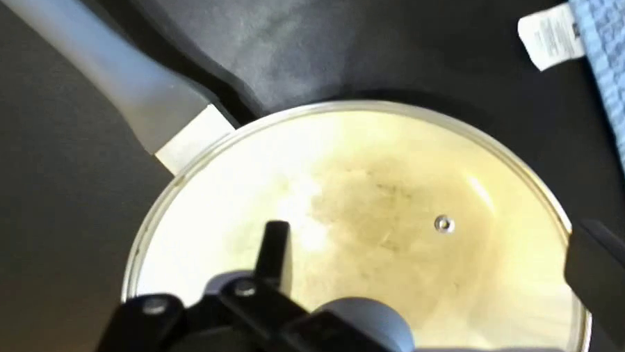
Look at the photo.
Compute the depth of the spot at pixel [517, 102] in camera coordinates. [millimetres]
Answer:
333 millimetres.
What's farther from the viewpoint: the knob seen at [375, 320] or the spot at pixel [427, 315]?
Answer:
The spot at pixel [427, 315].
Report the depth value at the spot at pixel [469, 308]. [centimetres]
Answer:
37.0 centimetres.
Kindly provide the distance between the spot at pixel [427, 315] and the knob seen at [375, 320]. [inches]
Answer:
5.2 inches.
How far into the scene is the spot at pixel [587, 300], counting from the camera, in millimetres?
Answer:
145 millimetres.
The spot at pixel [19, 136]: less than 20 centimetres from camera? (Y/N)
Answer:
N.
